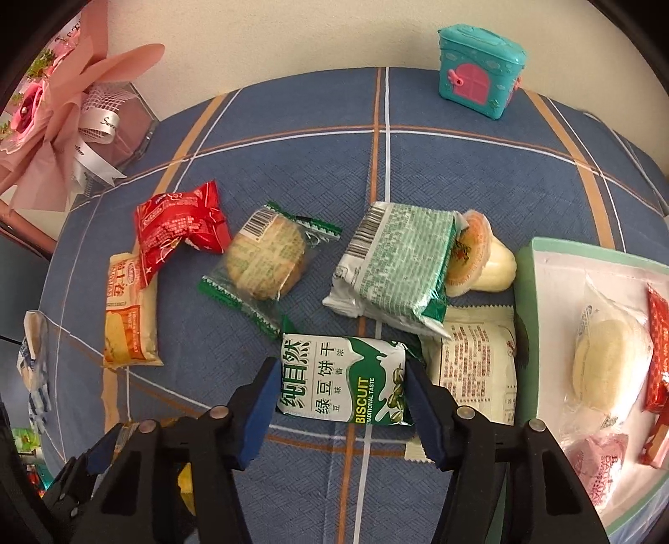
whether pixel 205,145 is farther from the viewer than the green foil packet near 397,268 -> yes
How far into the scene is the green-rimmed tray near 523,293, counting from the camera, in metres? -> 0.115
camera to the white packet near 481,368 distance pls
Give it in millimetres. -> 110
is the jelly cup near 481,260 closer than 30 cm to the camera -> yes
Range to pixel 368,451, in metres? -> 0.123
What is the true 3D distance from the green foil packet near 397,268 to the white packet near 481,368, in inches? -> 2.6
